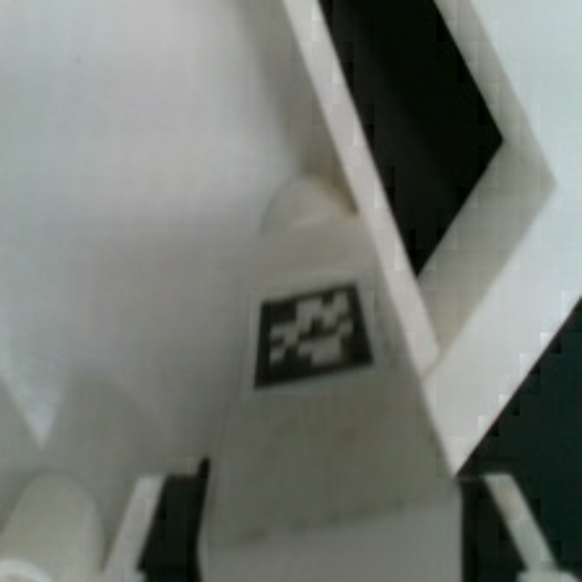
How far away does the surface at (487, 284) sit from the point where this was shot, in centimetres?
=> 11.1 cm
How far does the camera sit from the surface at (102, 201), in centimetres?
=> 13.1 cm
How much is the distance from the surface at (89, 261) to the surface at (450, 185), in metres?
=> 0.118 m
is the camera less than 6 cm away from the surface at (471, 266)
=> No
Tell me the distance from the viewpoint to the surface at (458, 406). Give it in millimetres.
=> 117 mm
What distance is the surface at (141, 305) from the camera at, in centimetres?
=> 13.9 cm
